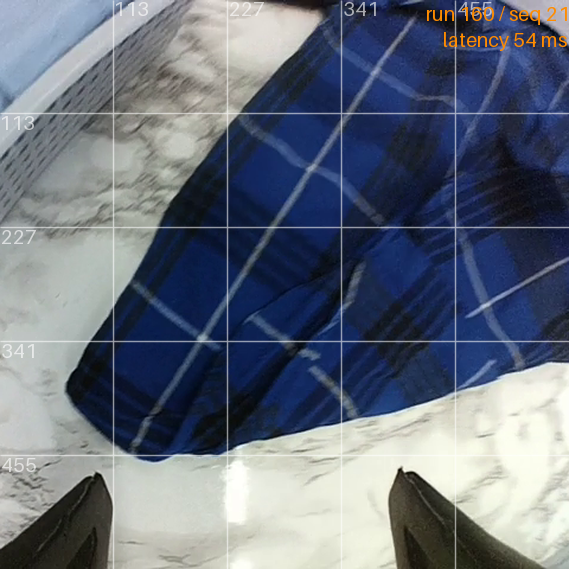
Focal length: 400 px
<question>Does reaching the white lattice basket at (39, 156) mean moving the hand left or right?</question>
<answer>left</answer>
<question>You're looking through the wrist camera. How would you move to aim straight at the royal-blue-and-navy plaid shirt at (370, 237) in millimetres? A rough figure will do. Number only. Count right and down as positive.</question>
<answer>(77, -17)</answer>
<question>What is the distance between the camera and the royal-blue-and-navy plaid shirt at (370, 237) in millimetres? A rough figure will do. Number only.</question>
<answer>244</answer>
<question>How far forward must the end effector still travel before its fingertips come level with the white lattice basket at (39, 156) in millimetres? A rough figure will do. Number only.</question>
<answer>145</answer>
